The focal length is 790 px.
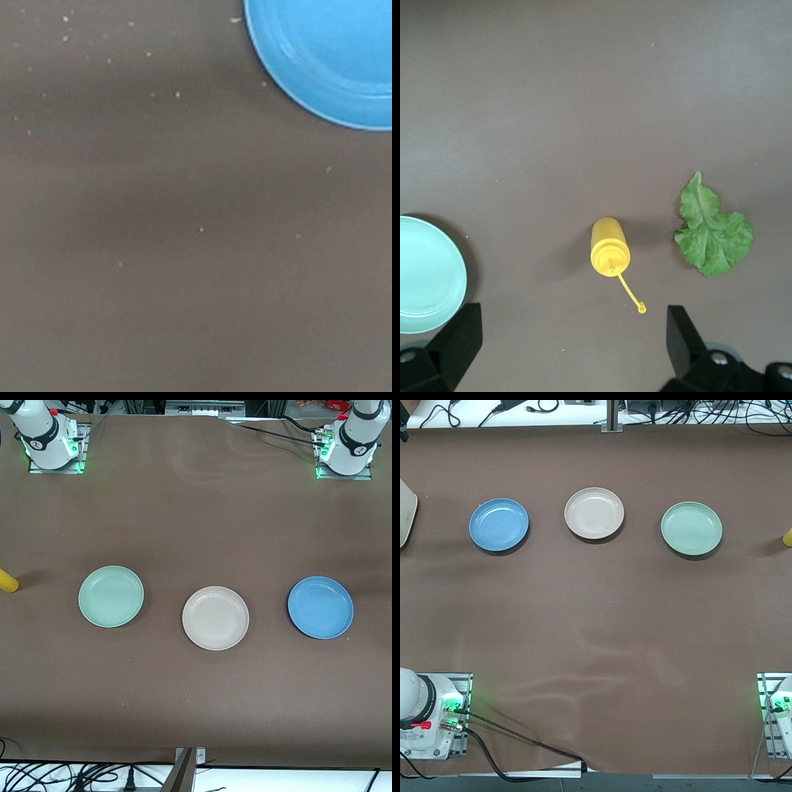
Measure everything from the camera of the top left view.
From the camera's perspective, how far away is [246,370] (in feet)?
2.157

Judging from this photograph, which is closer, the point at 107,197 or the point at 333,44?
the point at 333,44

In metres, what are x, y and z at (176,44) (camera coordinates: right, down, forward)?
(-0.014, -0.109, 0.557)

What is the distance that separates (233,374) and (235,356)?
1.7cm

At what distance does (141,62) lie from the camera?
56.3 centimetres

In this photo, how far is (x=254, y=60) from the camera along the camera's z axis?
0.562 m

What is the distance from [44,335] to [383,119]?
12.37 inches

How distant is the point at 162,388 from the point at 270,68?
28.4cm

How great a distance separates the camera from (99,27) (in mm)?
553

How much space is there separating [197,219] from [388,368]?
203 mm

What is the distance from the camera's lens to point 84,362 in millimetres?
655

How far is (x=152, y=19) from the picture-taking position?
55.0 centimetres

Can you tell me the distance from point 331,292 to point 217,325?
0.094m

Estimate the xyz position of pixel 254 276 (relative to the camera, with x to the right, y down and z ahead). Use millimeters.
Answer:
(46, 61, 626)

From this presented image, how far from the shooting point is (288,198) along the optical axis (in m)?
0.602

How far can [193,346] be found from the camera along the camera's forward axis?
0.649m

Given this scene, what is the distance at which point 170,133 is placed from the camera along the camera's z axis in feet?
1.912

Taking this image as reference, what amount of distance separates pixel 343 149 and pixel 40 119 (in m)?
0.225

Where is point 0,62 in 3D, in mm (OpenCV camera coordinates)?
(-139, -96, 562)
